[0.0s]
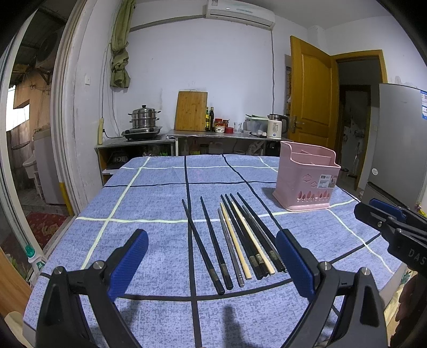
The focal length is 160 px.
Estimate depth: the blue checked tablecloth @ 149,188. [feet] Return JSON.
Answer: {"answer_ft": 1.3}
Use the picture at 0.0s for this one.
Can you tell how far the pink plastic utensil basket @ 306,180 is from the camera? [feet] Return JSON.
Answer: {"answer_ft": 1.0}
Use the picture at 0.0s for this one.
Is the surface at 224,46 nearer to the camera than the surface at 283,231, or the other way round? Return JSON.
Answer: {"answer": "surface at 283,231"}
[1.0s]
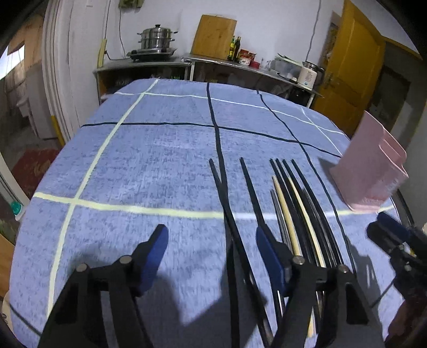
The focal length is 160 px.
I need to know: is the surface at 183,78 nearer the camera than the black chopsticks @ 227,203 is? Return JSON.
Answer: {"answer": false}
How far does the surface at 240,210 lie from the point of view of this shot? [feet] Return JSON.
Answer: {"answer_ft": 0.5}
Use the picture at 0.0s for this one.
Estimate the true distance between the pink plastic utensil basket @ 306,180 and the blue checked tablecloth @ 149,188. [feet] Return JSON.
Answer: {"answer_ft": 1.2}
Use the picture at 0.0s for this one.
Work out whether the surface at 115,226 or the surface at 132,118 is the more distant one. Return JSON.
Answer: {"answer": "surface at 132,118"}
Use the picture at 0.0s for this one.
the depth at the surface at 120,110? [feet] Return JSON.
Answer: {"answer_ft": 4.8}
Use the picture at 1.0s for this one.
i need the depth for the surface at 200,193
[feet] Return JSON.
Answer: {"answer_ft": 0.6}
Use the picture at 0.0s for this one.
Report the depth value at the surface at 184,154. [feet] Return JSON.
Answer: {"answer_ft": 5.3}
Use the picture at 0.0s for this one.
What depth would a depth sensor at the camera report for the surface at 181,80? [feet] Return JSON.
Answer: {"answer_ft": 4.9}
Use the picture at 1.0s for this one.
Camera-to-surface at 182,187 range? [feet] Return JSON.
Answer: {"answer_ft": 0.6}
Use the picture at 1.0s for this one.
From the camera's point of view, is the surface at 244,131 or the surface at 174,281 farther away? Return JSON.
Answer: {"answer": "surface at 244,131"}
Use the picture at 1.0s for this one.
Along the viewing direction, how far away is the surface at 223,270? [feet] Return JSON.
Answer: {"answer_ft": 0.4}
